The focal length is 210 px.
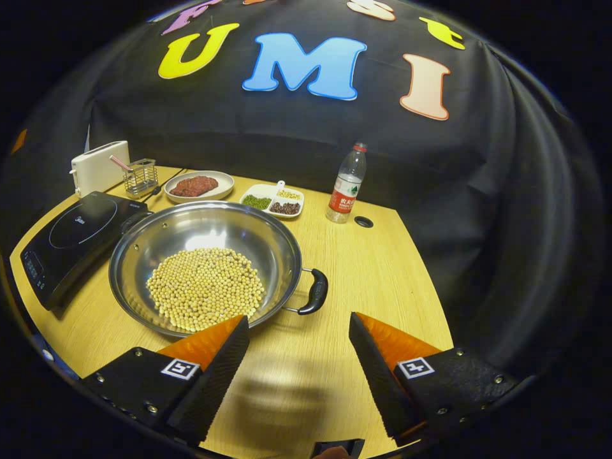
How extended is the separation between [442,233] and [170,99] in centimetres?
113.8

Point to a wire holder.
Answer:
[141,176]

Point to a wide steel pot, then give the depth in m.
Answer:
(278,245), 0.298 m

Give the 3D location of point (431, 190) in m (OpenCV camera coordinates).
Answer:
(0.416, -0.146, 0.575)

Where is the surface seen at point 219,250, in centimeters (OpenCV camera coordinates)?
(-14.4, 3.9, 31.9)

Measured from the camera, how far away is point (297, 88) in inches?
18.22

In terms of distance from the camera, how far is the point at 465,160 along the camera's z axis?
0.48 m

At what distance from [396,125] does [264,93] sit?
403mm

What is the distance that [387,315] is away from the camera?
0.919 feet

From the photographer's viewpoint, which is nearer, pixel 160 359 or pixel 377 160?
pixel 160 359

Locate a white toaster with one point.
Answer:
(99, 167)

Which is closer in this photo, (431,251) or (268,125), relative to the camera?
(268,125)

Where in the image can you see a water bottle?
(347, 183)

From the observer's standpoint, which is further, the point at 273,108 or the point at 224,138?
the point at 224,138

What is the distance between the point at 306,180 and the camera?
63.9 cm

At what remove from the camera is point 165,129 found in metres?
0.54

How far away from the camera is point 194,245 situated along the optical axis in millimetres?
312

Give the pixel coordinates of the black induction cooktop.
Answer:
(76,235)

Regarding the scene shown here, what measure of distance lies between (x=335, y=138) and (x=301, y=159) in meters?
0.13

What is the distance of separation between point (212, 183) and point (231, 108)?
0.29 m

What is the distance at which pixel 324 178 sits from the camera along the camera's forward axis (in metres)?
0.63

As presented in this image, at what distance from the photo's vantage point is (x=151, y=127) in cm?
53.4
